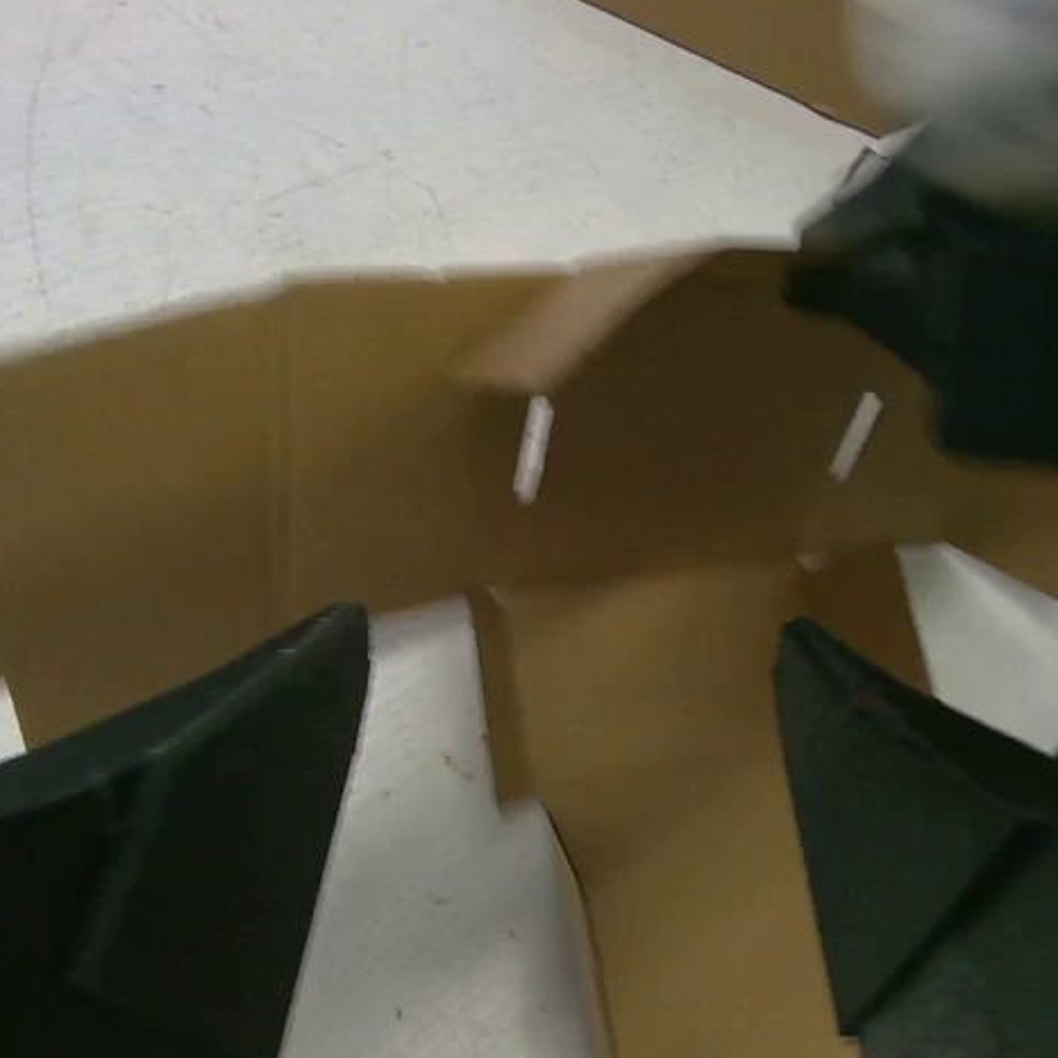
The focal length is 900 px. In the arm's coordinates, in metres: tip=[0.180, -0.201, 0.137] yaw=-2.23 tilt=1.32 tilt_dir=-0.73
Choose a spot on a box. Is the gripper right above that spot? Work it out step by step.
Box: at (777, 30)
Where the gripper would land: (467, 758)
Gap right in the picture ≈ 0.103 m
Gap up in the picture ≈ 0.300 m
Picture right, in the arm's axes = (cos(yaw), sin(yaw)) = (cos(-2.23), sin(-2.23)) = (-0.612, -0.790)
Picture up, in the arm's axes = (-sin(yaw), cos(yaw)) = (0.790, -0.612)
Move = gap right · picture right + gap up · picture up = 0.103 · (-0.612, -0.790) + 0.300 · (0.790, -0.612) = (0.174, -0.265) m
Goal = tip + move = (0.180, -0.201) + (0.174, -0.265) = (0.354, -0.466) m
Distance to move = √(0.174² + (-0.265)²) = 0.317 m
Lined up (within 0.02 m)? 0.317 ≥ 0.02, so no
